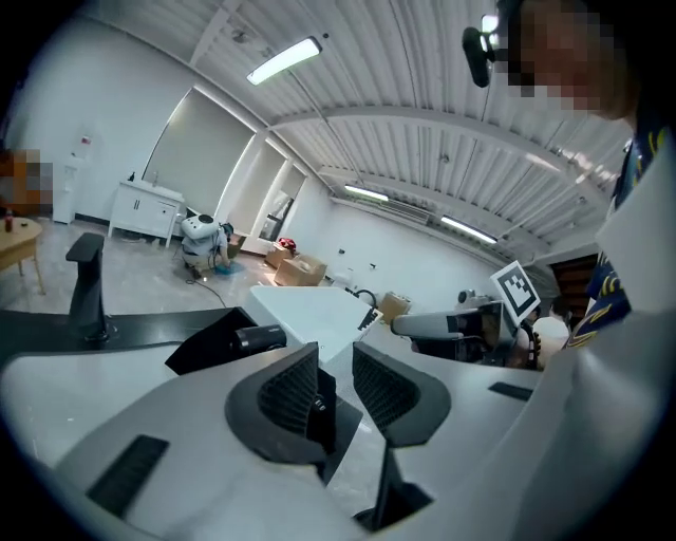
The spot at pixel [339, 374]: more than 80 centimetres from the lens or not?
yes
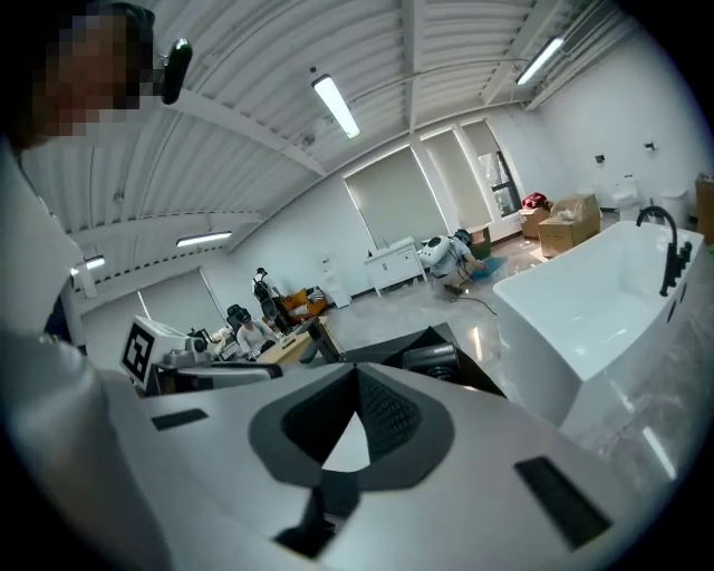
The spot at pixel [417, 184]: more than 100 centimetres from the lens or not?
yes
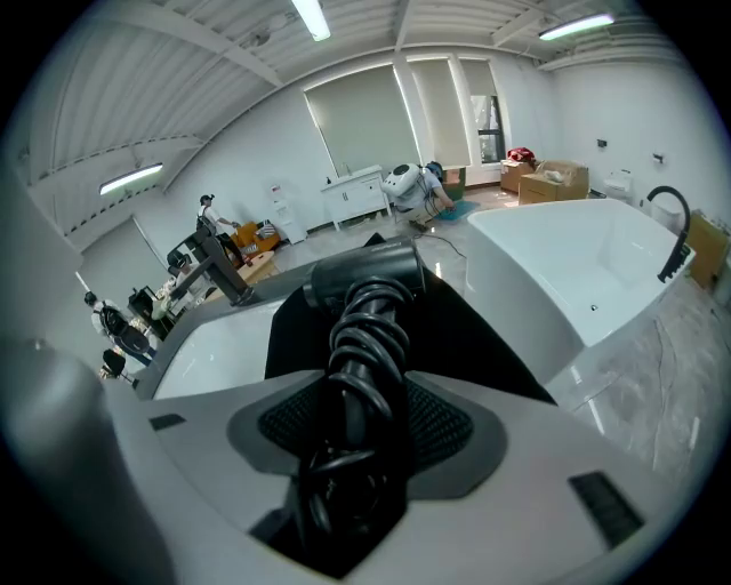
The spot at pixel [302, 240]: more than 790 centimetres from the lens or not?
no
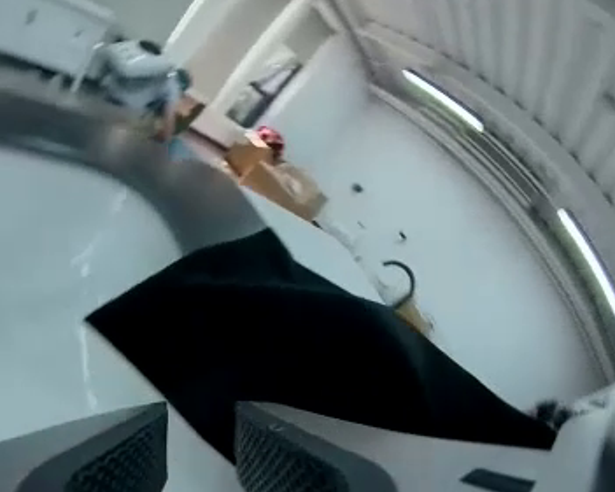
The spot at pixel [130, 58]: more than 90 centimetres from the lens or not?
yes
